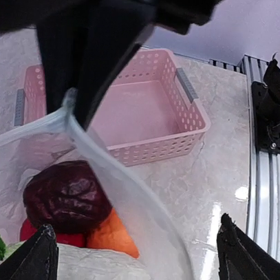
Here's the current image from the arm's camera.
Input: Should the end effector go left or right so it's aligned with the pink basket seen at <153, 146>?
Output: right
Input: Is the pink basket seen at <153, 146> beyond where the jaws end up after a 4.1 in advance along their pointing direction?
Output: Yep.
